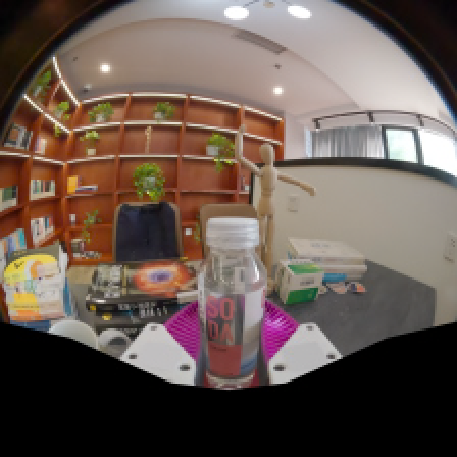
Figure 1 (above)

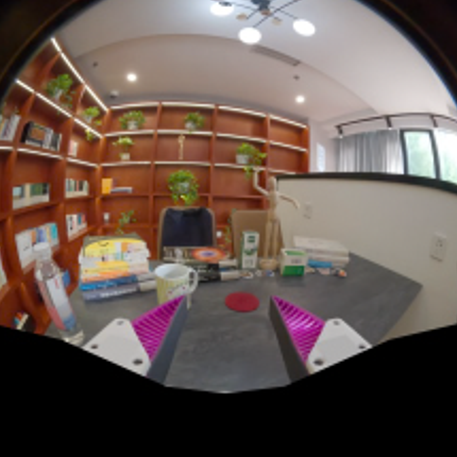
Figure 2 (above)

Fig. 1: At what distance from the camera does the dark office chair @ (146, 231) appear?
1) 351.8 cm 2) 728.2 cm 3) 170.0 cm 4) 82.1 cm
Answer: 4)
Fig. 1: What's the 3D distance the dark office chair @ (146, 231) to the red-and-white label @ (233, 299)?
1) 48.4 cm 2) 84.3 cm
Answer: 2)
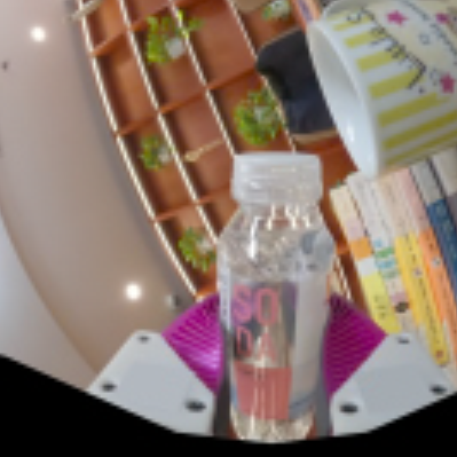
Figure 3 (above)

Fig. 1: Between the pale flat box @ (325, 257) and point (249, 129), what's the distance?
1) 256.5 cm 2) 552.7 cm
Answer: 1)
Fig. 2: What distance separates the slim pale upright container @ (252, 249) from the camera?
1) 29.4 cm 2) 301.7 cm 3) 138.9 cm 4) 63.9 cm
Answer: 4)
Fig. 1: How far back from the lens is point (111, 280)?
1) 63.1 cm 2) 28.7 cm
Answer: 2)
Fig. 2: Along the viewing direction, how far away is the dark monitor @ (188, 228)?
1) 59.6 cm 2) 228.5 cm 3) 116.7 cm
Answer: 3)
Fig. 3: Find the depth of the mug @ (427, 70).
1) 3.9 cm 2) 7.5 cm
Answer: 2)
